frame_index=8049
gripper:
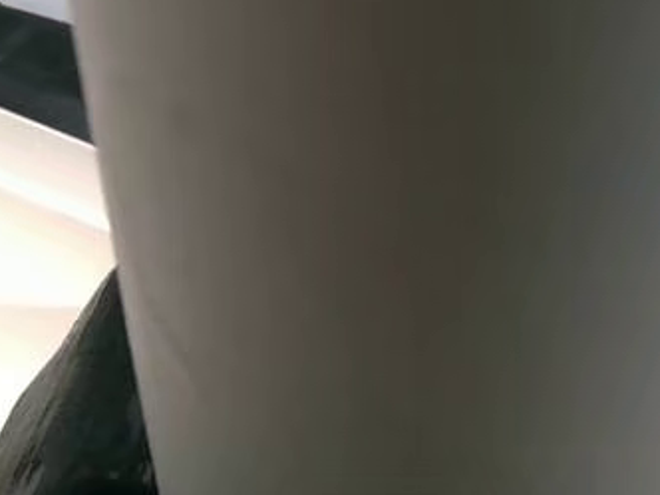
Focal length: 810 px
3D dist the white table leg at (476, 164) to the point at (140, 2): 2 cm.
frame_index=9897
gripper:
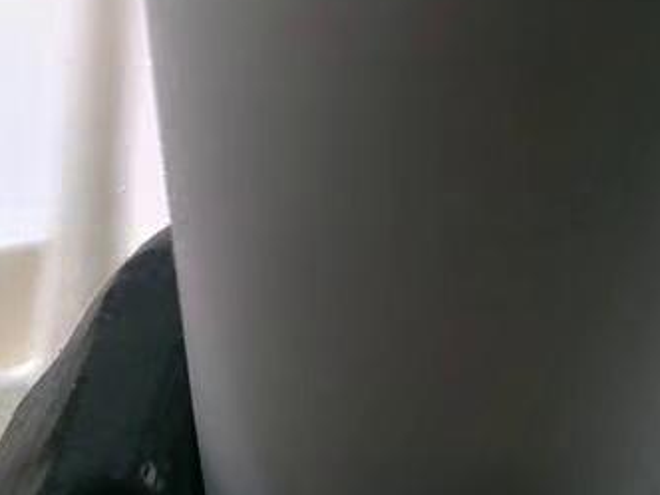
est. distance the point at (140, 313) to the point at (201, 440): 1 cm.
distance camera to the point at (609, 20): 4 cm.
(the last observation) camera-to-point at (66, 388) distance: 6 cm.
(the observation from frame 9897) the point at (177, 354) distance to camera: 6 cm.
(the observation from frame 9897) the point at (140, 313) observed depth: 7 cm.
